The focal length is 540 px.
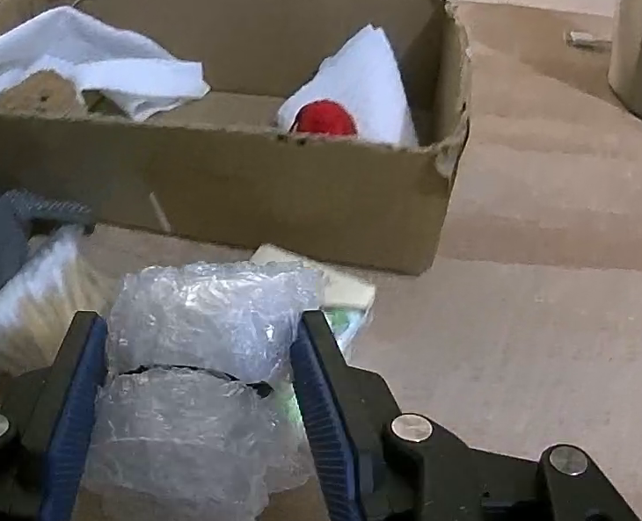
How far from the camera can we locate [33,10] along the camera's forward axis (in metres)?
0.274

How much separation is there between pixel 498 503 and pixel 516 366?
12.1cm

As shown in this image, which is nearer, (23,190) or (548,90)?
(23,190)

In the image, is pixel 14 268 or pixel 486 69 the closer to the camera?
pixel 14 268

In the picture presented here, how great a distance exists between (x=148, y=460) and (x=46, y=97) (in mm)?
209

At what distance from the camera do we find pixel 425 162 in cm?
16.5

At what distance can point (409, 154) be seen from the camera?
0.163 metres

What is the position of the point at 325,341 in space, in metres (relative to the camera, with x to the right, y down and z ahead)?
(0.001, 0.016, 0.110)

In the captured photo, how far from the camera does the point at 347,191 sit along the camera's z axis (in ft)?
0.594

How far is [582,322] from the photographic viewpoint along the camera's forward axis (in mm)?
198

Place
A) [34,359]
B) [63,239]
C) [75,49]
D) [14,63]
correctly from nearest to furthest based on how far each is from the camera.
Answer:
1. [34,359]
2. [63,239]
3. [14,63]
4. [75,49]

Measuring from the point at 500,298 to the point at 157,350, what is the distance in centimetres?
14.4

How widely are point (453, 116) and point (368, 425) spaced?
135 mm

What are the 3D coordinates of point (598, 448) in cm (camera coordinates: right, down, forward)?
(9.9, 6.7, 16.4)

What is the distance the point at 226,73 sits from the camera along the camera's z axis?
0.289m

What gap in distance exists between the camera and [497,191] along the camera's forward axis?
247 millimetres

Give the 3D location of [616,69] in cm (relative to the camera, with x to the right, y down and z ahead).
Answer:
(19.3, -10.8, 29.2)

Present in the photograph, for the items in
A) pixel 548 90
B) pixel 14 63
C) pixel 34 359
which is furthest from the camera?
pixel 548 90

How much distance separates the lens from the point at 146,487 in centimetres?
9.5

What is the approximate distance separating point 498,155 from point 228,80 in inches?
6.10

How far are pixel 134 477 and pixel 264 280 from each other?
0.170ft

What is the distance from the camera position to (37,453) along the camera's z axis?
7.1cm

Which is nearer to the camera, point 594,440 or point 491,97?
point 594,440
